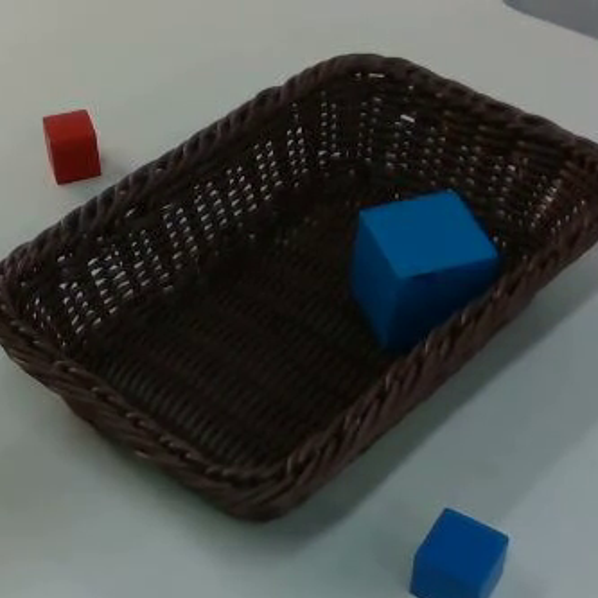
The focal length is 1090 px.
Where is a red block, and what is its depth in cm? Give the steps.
Location: (72, 148)
Endpoints: (50, 151), (95, 142)
Size in the image = sqrt((95 - 50)^2 + (151 - 142)^2) = 46 px
True size: about 2.8 cm
Distance from the camera = focal length * true size / size in the image = 1090 * 2.8 / 46 = 66.3 cm
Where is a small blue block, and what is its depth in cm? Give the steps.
Location: (460, 557)
Endpoints: (422, 546), (496, 583)
Size in the image = sqrt((496 - 422)^2 + (583 - 546)^2) = 83 px
True size: about 3.3 cm
Distance from the camera = focal length * true size / size in the image = 1090 * 3.3 / 83 = 43.3 cm
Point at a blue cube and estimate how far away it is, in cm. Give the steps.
Location: (424, 261)
Endpoints: (356, 300), (475, 217)
Size in the image = sqrt((475 - 356)^2 + (300 - 217)^2) = 145 px
True size: about 7.1 cm
Distance from the camera = focal length * true size / size in the image = 1090 * 7.1 / 145 = 53.4 cm
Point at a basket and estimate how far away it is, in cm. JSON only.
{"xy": [184, 309], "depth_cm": 57.7}
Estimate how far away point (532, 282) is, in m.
0.50
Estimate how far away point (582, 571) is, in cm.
47.1
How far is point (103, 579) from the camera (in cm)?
47.9
